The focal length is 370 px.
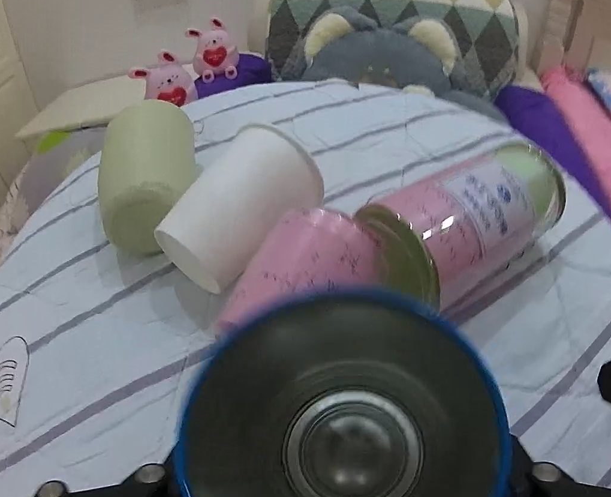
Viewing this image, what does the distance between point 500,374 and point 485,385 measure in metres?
0.122

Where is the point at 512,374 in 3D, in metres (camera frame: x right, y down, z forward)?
(0.107, 0.063, 0.162)

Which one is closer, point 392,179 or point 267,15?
point 392,179

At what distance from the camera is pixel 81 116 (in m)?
1.094

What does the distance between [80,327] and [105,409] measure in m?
0.064

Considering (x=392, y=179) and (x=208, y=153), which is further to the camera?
(x=208, y=153)

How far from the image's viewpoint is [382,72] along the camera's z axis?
754mm

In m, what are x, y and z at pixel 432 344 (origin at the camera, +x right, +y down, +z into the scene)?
(0.028, 0.021, 0.076)

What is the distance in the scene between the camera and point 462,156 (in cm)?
29.4

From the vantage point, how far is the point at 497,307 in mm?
192

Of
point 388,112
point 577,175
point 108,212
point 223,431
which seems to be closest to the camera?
point 223,431

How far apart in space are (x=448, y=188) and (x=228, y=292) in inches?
5.31

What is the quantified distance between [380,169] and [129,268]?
0.656ft

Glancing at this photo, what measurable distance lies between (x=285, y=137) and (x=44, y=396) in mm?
214

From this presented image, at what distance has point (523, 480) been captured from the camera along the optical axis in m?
0.062

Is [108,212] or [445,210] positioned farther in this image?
[108,212]

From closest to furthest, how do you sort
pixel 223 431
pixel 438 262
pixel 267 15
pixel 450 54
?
pixel 223 431, pixel 438 262, pixel 450 54, pixel 267 15

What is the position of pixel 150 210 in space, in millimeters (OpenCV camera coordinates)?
(-94, -25, 211)

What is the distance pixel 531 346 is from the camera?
172 mm

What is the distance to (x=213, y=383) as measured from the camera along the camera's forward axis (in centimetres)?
7.4

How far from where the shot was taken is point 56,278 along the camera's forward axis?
0.237m

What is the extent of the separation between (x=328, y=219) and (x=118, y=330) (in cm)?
14.5

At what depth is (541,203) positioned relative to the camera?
181mm
